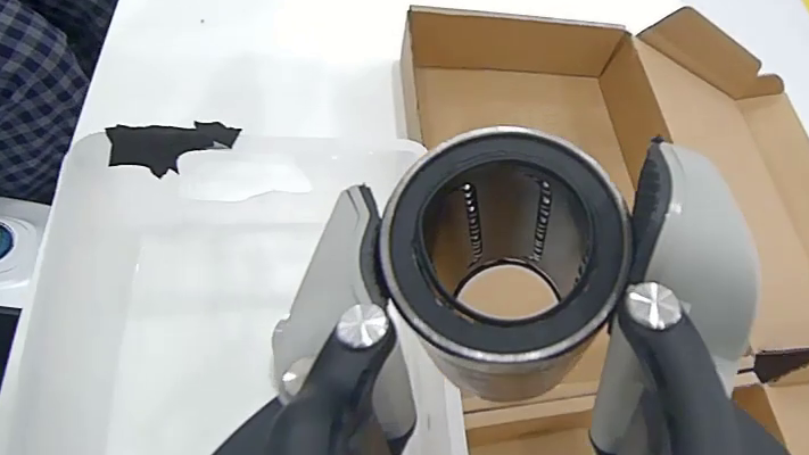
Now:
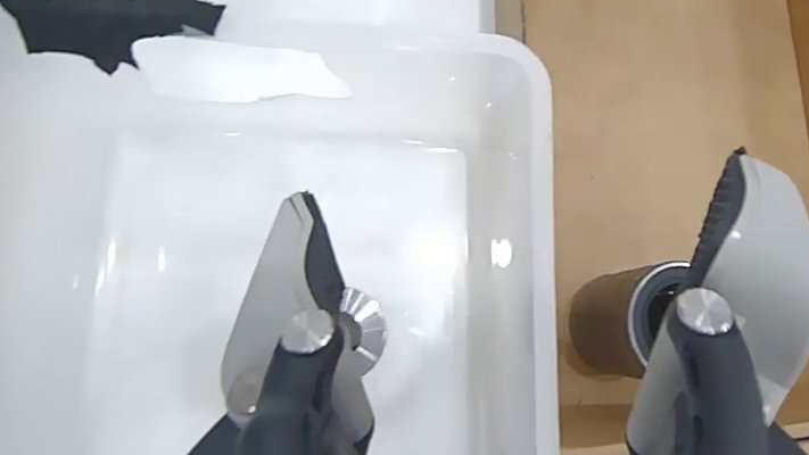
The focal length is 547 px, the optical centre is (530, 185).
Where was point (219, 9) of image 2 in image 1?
[237, 131]
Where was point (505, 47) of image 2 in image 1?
[413, 147]
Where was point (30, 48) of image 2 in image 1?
[111, 162]
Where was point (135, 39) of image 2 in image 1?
[182, 152]
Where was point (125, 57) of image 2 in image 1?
[172, 166]
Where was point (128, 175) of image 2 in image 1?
[148, 262]
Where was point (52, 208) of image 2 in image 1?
[97, 282]
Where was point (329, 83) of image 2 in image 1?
[298, 181]
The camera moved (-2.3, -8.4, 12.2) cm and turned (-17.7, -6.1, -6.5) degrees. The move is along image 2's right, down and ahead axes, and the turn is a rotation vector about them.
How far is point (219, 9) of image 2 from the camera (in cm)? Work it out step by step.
In image 1: (237, 131)
Lens distortion: small
Corrected for the turn = (237, 131) rotated by (17.7, 6.1, 6.5) degrees = (304, -75)
Parallax in x = 304 - 219 = 85 px
Pixels from centre = 304 - 530 = -226 px
Depth = (focal length * move right - pixels from centre * move ahead) / parallax = (547 * (-2.3) - (-226) * 12.2) / 85 = (-1258.1 - (-2757.2)) / 85 = 1499.1 / 85 = 17.6 cm
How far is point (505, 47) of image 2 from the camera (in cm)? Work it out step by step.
In image 1: (413, 147)
Lens distortion: small
Corrected for the turn = (413, 147) rotated by (17.7, 6.1, 6.5) degrees = (482, -41)
Parallax in y = -41 - 47 = -88 px
Pixels from centre = -41 - 185 = -226 px
Depth = (focal length * move down - pixels from centre * move ahead) / parallax = (547 * (-8.4) - (-226) * 12.2) / (-88) = (-4594.8 - (-2757.2)) / (-88) = -1837.6 / (-88) = 20.9 cm
